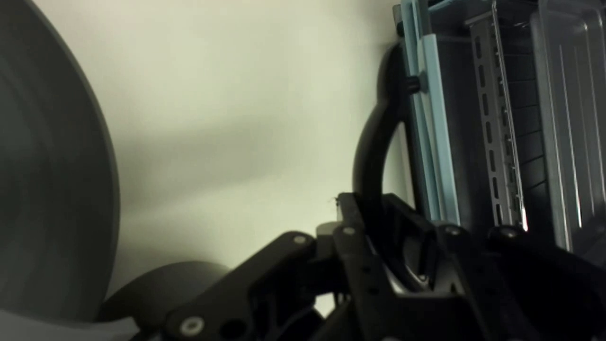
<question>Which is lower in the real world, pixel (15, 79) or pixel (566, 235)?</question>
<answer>Pixel (15, 79)</answer>
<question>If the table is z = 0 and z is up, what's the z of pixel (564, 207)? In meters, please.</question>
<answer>0.108 m</answer>
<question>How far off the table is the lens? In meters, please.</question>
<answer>0.212 m</answer>
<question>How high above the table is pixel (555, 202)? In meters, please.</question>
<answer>0.104 m</answer>
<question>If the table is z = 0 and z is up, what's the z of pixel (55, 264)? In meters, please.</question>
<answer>0.020 m</answer>
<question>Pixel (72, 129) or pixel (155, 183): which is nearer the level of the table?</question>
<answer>Pixel (155, 183)</answer>
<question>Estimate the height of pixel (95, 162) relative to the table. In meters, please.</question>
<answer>0.031 m</answer>
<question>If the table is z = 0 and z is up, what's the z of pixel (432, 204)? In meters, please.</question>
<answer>0.033 m</answer>
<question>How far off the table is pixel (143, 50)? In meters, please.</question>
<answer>0.000 m</answer>
